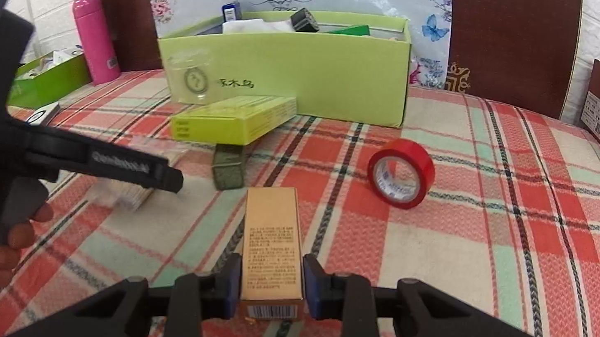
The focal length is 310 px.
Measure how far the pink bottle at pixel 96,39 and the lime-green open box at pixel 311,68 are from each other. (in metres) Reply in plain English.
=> The straight-line distance between the pink bottle at pixel 96,39 and the lime-green open box at pixel 311,68 is 0.475 m.
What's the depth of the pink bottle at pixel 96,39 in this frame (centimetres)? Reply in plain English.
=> The range from the camera to the pink bottle at pixel 96,39 is 48.7 cm.
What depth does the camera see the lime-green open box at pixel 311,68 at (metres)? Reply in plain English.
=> The distance from the camera to the lime-green open box at pixel 311,68 is 0.278 m.
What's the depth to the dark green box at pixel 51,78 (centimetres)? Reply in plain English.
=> From the lens, the dark green box at pixel 51,78 is about 46.7 cm away.
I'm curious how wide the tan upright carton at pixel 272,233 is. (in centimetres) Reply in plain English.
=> Side to side, the width of the tan upright carton at pixel 272,233 is about 2.6 cm.
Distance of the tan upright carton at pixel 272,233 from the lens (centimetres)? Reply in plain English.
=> The z-distance from the camera to the tan upright carton at pixel 272,233 is 14.4 cm.
